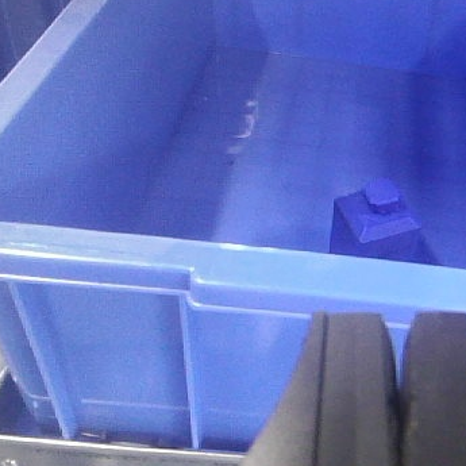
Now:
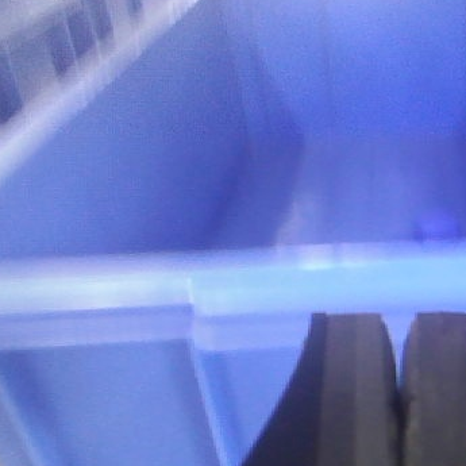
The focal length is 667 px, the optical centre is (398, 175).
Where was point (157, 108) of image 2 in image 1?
[140, 24]
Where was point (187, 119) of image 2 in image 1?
[163, 30]
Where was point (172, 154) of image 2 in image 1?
[148, 67]
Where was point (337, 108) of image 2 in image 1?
[304, 26]
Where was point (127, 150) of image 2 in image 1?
[112, 70]
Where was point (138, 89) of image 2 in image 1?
[126, 9]
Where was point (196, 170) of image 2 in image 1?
[166, 78]
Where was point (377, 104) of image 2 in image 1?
[343, 30]
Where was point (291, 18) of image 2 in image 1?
out of view
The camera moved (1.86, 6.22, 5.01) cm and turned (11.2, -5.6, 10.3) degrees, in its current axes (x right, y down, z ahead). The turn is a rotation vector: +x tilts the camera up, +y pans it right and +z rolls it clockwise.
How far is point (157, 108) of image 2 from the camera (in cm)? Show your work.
Same point in image 1: (140, 24)
Lens distortion: small
Corrected for the turn = (140, 24) rotated by (-11.2, 5.6, -10.3) degrees = (206, 199)
Disparity in y = 199 - 108 = 91 px
Pixels from centre = 199 - 175 = 24 px
Depth = (focal length * move down - pixels from centre * move ahead) / disparity = (667 * 6.22 - 24 * 5.01) / 91 = (4148.74 - 120.24) / 91 = 4028.5 / 91 = 44.3 cm
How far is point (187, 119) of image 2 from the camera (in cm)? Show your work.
Same point in image 1: (163, 30)
Lens distortion: small
Corrected for the turn = (163, 30) rotated by (-11.2, 5.6, -10.3) degrees = (228, 201)
Disparity in y = 201 - 119 = 82 px
Pixels from centre = 201 - 175 = 26 px
Depth = (focal length * move down - pixels from centre * move ahead) / disparity = (667 * 6.22 - 26 * 5.01) / 82 = (4148.74 - 130.26) / 82 = 4018.48 / 82 = 49.0 cm
